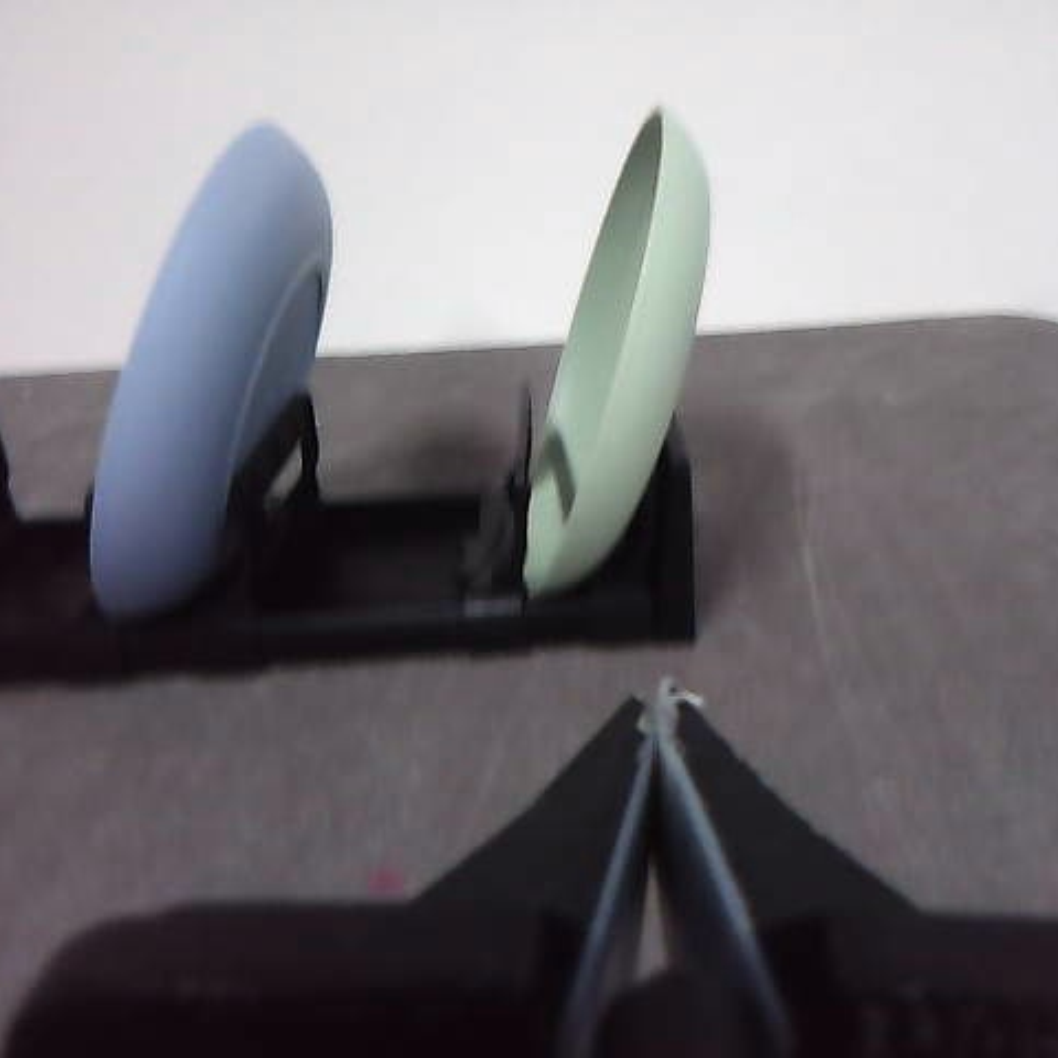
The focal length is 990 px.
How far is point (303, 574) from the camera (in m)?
0.439
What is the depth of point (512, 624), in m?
0.389
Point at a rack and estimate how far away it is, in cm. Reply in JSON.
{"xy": [386, 585], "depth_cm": 43.1}
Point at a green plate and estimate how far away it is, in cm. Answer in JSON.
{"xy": [629, 342], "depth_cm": 30.9}
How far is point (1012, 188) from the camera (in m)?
0.736
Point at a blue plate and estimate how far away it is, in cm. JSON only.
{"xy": [210, 364], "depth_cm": 31.4}
